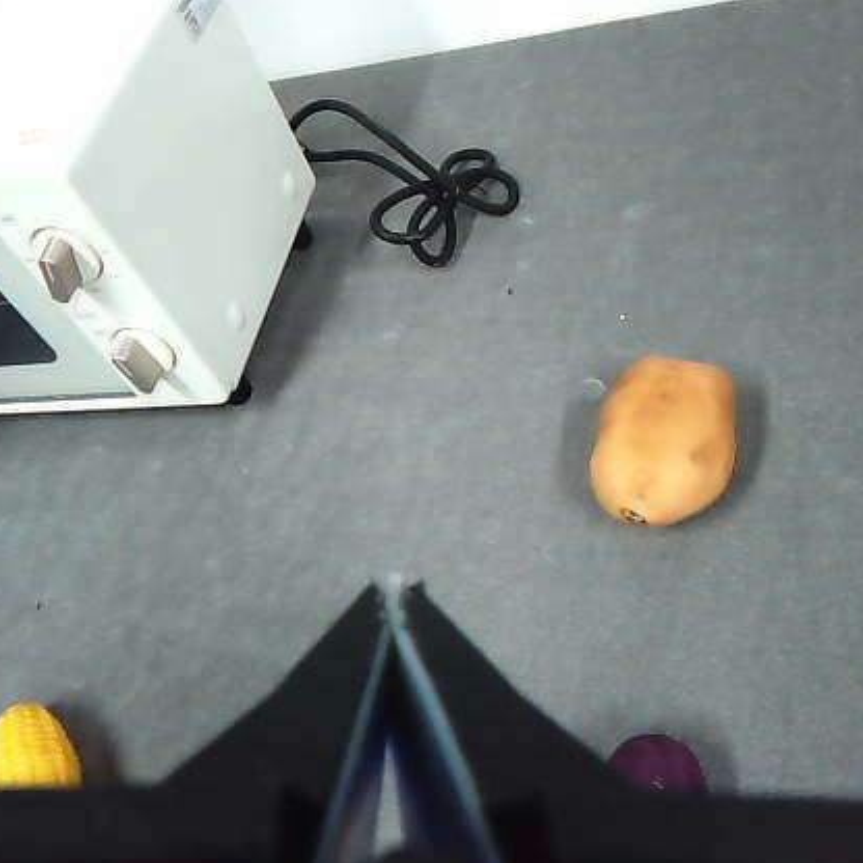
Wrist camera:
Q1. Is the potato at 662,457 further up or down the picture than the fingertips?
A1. Up

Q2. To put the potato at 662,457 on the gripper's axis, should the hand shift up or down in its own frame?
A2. Down

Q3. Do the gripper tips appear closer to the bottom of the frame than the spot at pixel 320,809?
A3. No

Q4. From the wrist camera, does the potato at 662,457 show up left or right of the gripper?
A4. Right

